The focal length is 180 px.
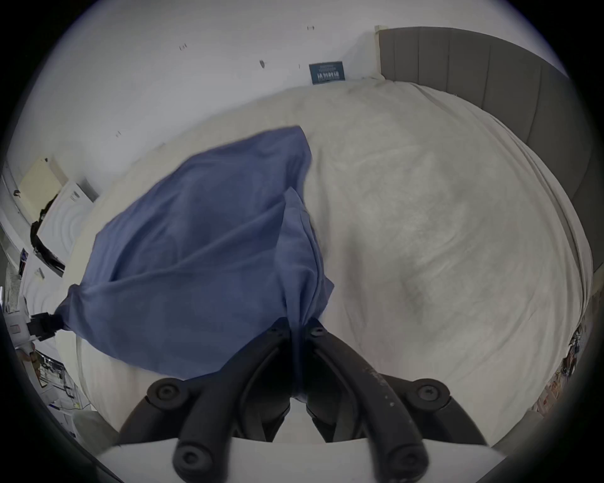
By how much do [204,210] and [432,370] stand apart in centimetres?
28.1

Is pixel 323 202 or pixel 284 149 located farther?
pixel 284 149

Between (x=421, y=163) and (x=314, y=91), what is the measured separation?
21.29 inches

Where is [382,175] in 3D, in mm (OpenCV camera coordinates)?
(90, -75, 179)

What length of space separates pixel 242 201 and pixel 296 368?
174mm

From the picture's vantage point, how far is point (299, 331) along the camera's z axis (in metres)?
0.092

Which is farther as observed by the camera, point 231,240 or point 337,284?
point 231,240

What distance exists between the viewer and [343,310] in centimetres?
12.1

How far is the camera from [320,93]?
1.436 ft

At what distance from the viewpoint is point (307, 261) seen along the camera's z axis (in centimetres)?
13.2

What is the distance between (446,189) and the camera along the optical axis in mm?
152

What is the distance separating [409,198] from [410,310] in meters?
0.110

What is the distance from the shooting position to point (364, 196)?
16.9 cm

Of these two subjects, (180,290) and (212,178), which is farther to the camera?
(212,178)

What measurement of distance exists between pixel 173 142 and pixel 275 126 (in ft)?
2.052

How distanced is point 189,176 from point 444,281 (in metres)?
0.355

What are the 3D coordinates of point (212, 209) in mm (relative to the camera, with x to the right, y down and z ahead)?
(-111, -41, 201)

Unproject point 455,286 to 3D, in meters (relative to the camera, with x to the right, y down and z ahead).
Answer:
(0.125, 0.036, 0.106)

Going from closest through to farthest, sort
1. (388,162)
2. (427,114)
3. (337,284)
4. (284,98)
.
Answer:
(337,284) < (388,162) < (427,114) < (284,98)

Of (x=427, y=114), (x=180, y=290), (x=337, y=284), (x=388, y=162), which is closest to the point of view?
(x=337, y=284)

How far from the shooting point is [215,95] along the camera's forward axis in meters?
0.646

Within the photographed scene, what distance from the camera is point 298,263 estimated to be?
131mm

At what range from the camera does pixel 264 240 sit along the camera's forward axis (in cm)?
16.6
